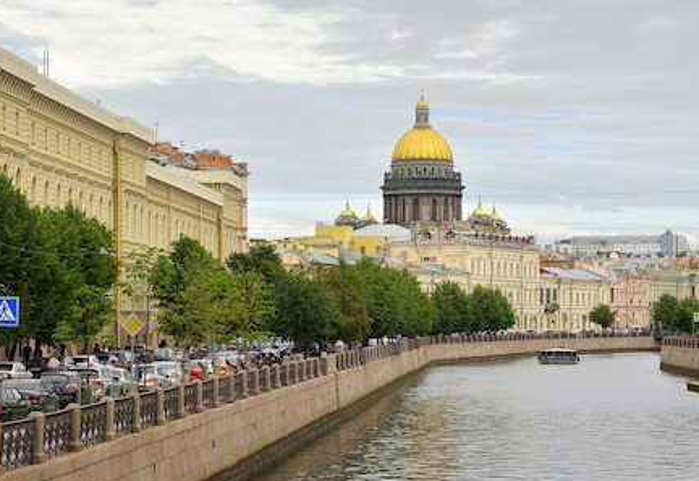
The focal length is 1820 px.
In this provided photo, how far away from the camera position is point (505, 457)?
43361 millimetres

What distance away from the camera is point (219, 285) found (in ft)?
244

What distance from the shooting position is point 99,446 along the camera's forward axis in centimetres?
2525

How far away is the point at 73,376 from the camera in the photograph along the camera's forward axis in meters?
45.5

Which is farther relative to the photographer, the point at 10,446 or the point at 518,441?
the point at 518,441

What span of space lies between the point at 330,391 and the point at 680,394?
84.2 feet

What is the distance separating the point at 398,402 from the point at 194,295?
9081 mm

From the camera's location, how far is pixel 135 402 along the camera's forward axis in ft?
92.4

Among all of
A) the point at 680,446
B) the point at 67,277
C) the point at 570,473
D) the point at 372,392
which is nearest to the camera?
the point at 570,473

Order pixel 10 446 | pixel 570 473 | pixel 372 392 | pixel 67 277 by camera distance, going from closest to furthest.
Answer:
pixel 10 446, pixel 570 473, pixel 67 277, pixel 372 392

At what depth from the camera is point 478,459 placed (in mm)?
43132

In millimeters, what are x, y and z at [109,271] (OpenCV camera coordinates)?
(-9045, 1160, 68992)

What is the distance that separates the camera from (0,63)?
66.5m

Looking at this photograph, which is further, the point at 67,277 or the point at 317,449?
the point at 67,277

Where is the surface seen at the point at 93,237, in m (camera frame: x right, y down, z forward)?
(-9.47, -0.12, 67.71)

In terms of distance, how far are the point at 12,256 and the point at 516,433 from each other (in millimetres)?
15733

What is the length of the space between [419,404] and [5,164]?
703 inches

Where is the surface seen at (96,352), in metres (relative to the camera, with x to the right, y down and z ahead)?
(-9.96, 4.39, 72.03)

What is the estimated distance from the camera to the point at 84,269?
67451 millimetres

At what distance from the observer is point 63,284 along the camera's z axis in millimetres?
58452

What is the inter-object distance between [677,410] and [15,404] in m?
33.0

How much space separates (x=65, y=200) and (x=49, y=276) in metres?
23.0
